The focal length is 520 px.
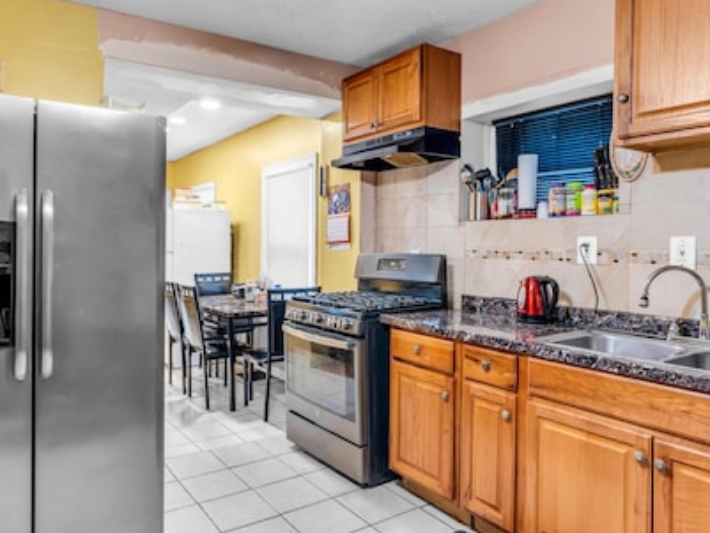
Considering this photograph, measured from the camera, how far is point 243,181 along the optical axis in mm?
5730

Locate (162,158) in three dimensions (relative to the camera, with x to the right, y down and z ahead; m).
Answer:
(-0.77, -0.43, 1.99)

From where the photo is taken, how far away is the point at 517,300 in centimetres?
270

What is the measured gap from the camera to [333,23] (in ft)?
9.35

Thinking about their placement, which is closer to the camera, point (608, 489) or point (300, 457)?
point (608, 489)

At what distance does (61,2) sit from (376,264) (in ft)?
7.60

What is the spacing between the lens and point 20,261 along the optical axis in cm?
169

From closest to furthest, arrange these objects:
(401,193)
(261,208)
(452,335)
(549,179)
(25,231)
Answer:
(25,231), (452,335), (549,179), (401,193), (261,208)

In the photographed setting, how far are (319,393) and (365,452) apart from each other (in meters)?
0.41

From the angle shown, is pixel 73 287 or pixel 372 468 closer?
pixel 73 287

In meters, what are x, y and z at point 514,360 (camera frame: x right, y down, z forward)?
(0.61, 0.36, 2.16)

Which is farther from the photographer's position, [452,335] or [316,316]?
[316,316]

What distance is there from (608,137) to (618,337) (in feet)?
3.20

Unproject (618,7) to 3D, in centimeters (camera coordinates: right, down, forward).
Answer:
(102, -101, 212)

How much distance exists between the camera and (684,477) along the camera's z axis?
5.58 feet

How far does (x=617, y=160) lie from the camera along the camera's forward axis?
2.46 m

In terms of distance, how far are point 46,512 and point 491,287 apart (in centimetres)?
230

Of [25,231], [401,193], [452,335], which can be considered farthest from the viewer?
[401,193]

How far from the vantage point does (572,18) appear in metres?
2.56

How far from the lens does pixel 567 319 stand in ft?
8.56

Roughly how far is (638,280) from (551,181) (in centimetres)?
75

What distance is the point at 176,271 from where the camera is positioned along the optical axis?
560cm

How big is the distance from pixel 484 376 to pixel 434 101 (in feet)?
5.15
